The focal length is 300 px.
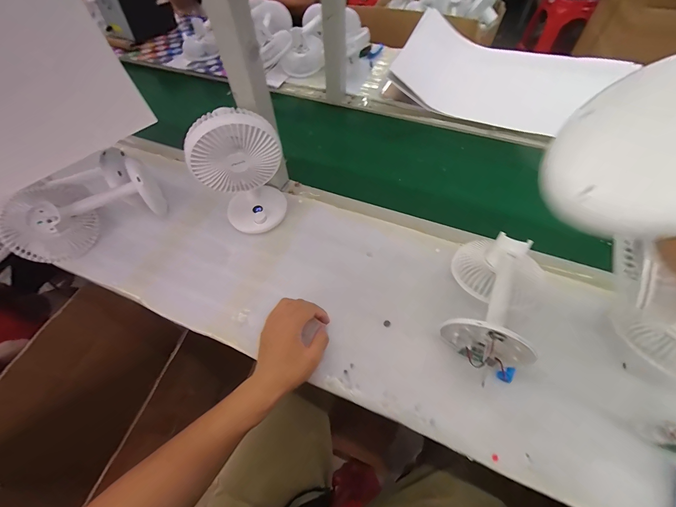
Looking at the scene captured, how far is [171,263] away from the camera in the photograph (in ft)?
1.883

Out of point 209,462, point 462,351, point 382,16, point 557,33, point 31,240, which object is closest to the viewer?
point 209,462

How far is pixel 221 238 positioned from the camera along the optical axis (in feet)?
1.886

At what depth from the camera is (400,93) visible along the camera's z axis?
79.2 cm

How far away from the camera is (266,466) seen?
20.18 inches

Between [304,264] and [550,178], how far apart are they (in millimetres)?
384

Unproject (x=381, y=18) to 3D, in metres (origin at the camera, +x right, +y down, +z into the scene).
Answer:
(0.179, -0.963, 1.243)

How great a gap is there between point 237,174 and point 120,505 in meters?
0.417

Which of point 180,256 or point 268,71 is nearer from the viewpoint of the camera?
point 180,256

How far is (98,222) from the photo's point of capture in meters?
0.575

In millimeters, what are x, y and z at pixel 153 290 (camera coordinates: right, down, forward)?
(-326, 66, 538)

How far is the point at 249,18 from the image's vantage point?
0.391 meters

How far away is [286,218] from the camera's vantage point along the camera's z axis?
58.0 centimetres

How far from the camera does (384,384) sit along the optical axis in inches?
16.16

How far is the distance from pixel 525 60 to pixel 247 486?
1.160 metres

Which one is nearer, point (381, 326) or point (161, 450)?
point (161, 450)

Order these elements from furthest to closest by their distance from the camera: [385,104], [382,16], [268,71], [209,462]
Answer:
1. [382,16]
2. [268,71]
3. [385,104]
4. [209,462]

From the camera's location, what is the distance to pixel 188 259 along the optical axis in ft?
1.877

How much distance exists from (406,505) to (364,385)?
0.868ft

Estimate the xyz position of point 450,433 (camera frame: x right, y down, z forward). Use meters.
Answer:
(0.142, 0.228, 0.384)

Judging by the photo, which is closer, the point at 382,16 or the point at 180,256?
the point at 180,256

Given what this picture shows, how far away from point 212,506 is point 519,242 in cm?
61.2

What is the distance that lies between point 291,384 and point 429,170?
0.555m
